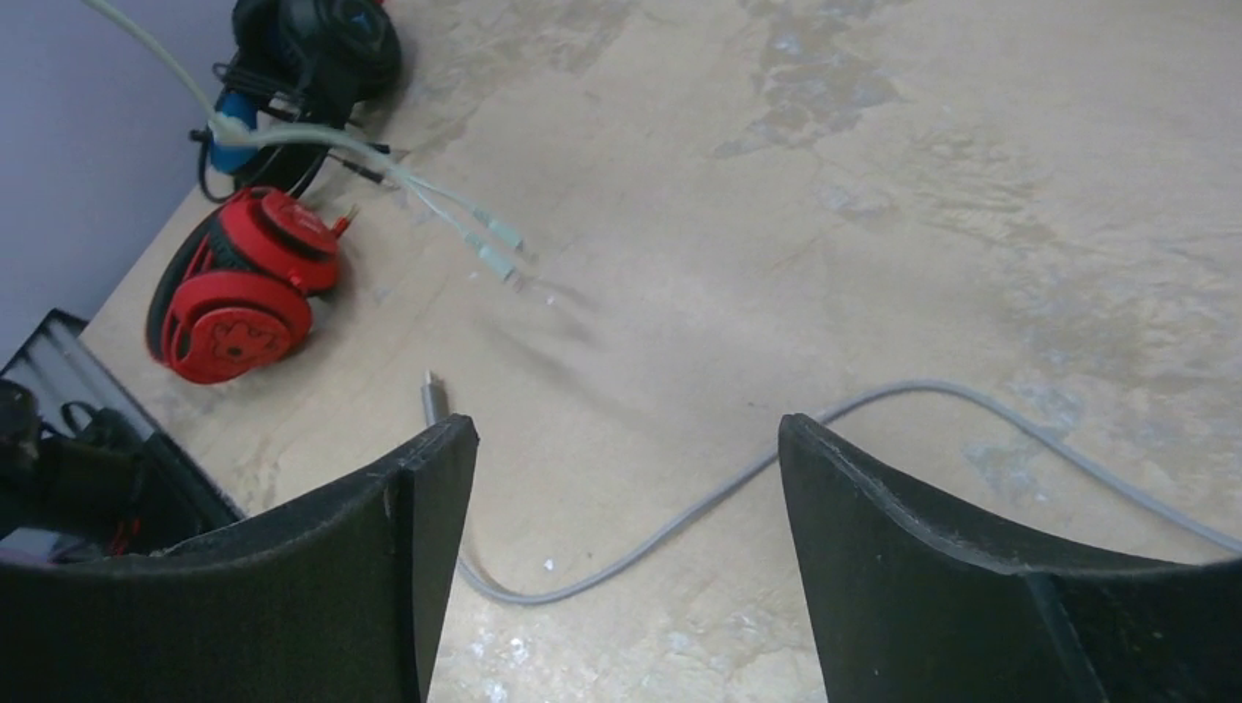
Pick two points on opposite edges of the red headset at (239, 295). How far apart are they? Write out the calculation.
True span ≈ 15.4 cm
Edges: (193, 381), (293, 197)
Span in pixels = sqrt((293 - 193)^2 + (381 - 197)^2) = 209 px
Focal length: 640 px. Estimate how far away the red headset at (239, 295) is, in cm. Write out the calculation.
Distance = focal length * true span / span in pixels = 640 * 15.4 / 209 = 47.2 cm
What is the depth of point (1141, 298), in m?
0.289
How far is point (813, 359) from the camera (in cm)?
33.6
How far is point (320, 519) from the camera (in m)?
0.084
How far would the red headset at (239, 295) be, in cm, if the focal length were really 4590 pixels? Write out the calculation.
Distance = focal length * true span / span in pixels = 4590 * 15.4 / 209 = 338.2 cm
